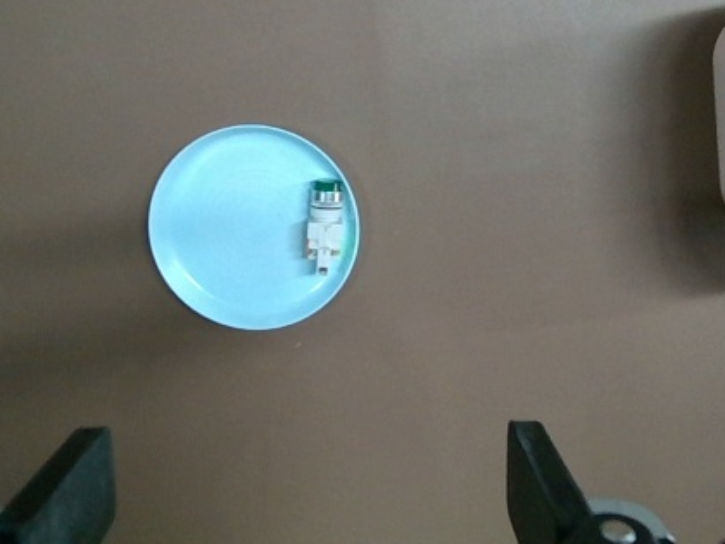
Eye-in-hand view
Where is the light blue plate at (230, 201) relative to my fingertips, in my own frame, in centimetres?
10.2 centimeters to the left, then 1.2 centimeters up, then 43.5 centimeters forward
